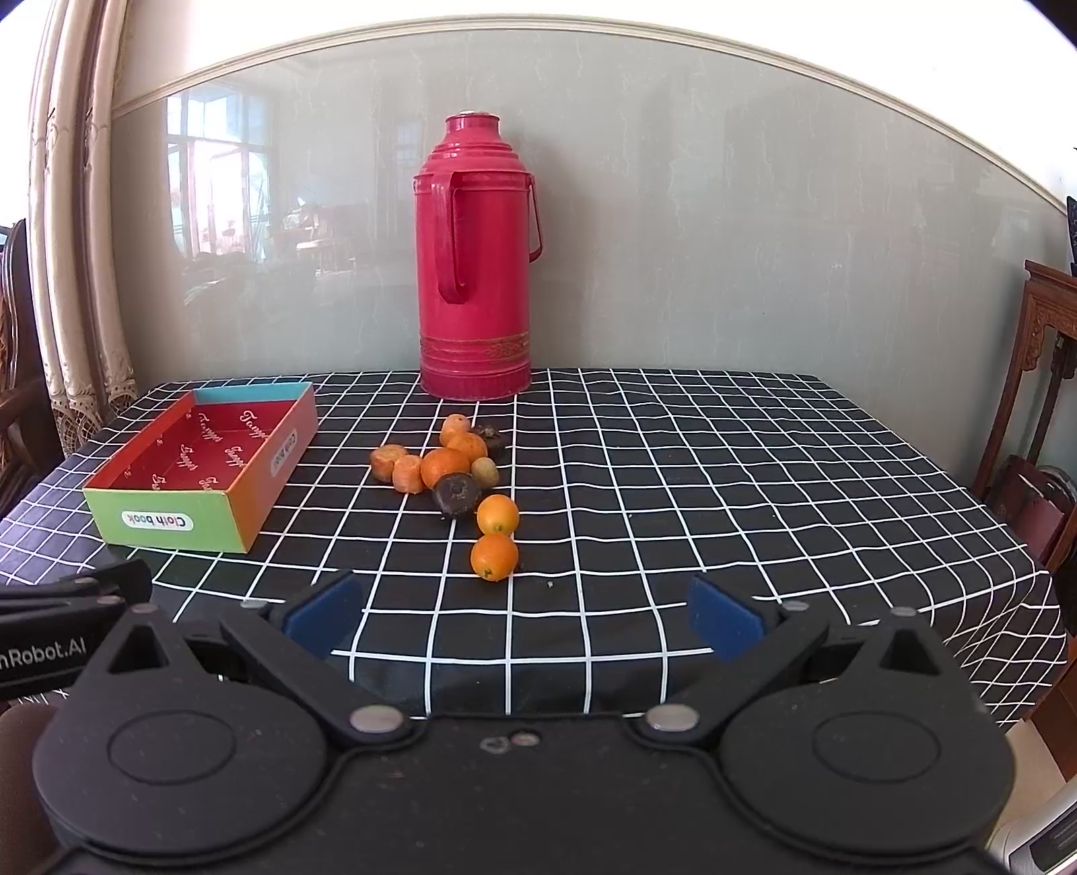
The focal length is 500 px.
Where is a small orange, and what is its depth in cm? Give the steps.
Location: (495, 557)
Opposite edges: (470, 557), (517, 557)
Apparent span = 517 - 470 = 47 px
True span ≈ 3.1 cm
Depth = focal length · true span / apparent span = 500 · 3.1 / 47 = 33.0 cm
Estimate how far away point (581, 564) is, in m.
0.343
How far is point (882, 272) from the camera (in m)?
0.673
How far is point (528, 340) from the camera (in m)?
0.633
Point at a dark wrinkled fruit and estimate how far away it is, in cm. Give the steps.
Location: (458, 493)
Opposite edges: (435, 501), (478, 487)
Apparent span = √((478 - 435)² + (501 - 487)²) = 45 px
True span ≈ 3.6 cm
Depth = focal length · true span / apparent span = 500 · 3.6 / 45 = 40.0 cm
